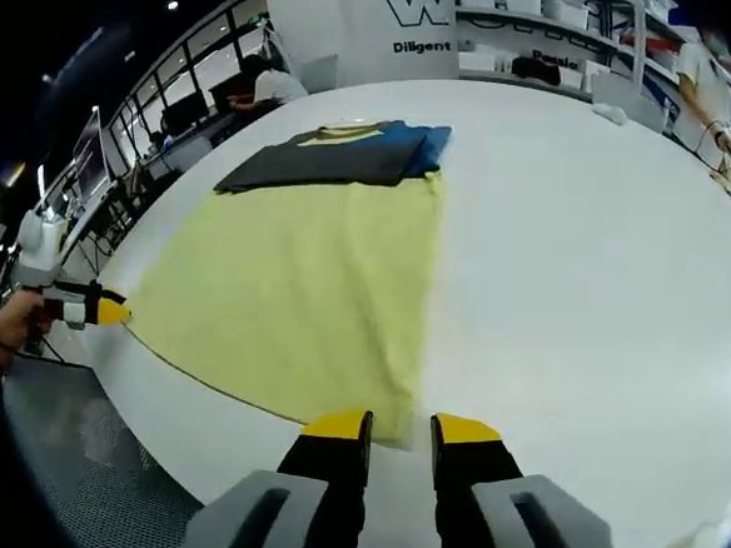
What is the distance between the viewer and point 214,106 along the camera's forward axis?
8.414ft

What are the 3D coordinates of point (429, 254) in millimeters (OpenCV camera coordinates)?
(45, -14, 180)

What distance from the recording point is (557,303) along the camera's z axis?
133mm

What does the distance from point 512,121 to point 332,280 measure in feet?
1.437

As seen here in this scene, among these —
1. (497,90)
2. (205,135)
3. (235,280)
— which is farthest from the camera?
(205,135)

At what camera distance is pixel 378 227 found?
211 millimetres

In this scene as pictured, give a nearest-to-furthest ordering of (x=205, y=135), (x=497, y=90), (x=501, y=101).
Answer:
1. (x=501, y=101)
2. (x=497, y=90)
3. (x=205, y=135)

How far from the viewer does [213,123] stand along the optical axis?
5.506 ft

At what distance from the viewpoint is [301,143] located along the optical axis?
413 millimetres

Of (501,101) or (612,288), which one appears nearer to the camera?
(612,288)

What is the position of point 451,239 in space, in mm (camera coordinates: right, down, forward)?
(63, -26, 187)

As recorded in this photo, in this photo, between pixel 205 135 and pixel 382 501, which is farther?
pixel 205 135

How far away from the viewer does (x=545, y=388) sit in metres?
0.103

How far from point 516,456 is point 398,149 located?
32.4 centimetres

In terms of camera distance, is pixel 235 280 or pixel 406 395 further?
pixel 235 280

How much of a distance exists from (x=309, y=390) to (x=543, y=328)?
139 millimetres

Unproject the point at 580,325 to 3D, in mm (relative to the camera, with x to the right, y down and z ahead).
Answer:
(129, 29, 119)

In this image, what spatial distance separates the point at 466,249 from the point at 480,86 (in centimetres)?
80.2

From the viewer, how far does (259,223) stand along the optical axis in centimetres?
26.1

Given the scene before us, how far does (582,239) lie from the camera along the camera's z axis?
0.161 metres

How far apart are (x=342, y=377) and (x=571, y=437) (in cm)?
12.8

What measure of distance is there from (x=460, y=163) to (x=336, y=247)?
175 mm

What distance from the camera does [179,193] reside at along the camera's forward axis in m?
0.464
